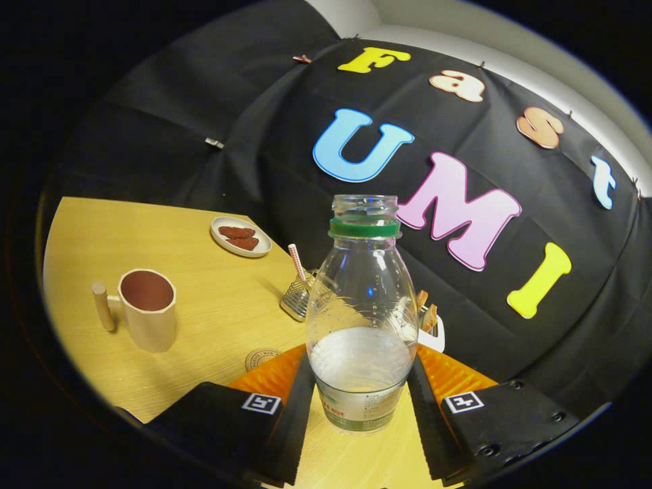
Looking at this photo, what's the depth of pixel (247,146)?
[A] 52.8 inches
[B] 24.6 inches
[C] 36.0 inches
[C] 36.0 inches
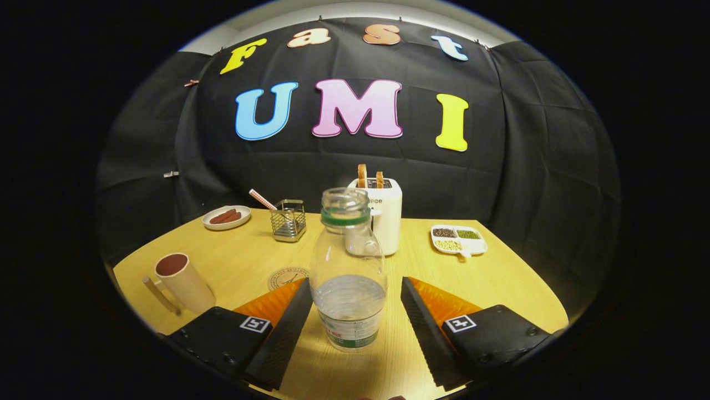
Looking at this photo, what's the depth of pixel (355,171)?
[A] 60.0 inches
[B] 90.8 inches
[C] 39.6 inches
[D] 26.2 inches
[D] 26.2 inches
